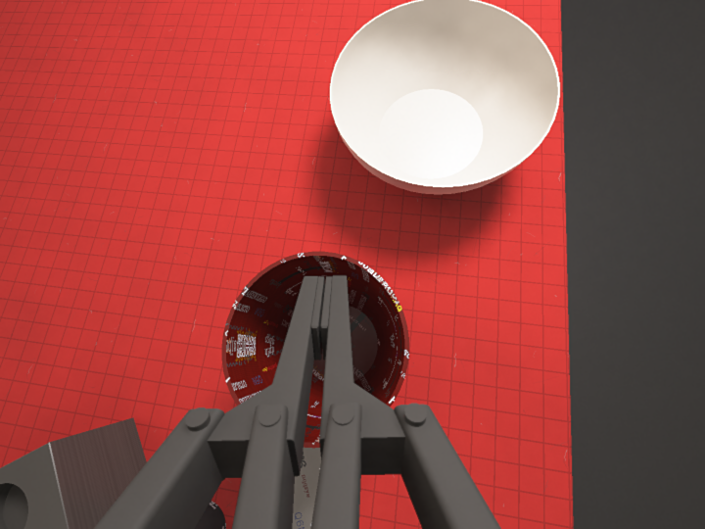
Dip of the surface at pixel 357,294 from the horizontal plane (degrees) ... 77
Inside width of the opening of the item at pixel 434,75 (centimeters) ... 16
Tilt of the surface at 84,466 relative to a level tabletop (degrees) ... 90
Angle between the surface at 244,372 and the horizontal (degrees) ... 88
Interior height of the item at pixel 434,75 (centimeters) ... 6
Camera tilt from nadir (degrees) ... 15
